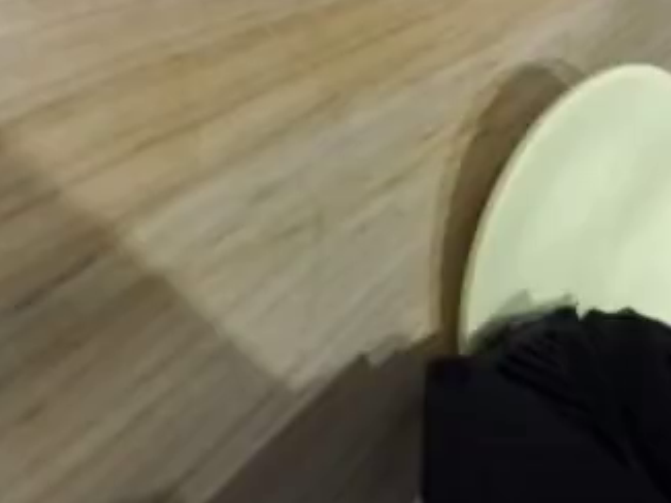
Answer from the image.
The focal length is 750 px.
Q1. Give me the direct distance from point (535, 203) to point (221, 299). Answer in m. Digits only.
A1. 0.097

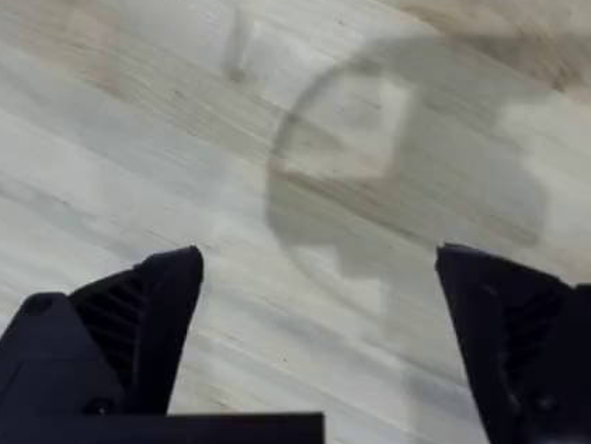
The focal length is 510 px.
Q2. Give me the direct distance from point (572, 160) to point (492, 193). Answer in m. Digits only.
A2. 0.057

